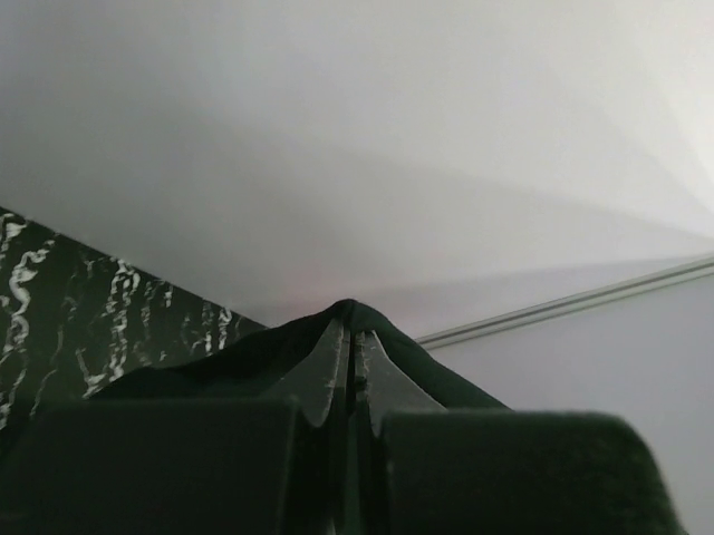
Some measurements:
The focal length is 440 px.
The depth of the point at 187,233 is 64.2 cm.
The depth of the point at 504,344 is 101.8 cm.
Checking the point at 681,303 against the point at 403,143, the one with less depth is the point at 403,143.
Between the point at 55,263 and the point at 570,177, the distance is 72.0 cm.
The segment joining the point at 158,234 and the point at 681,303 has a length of 98.6 cm.
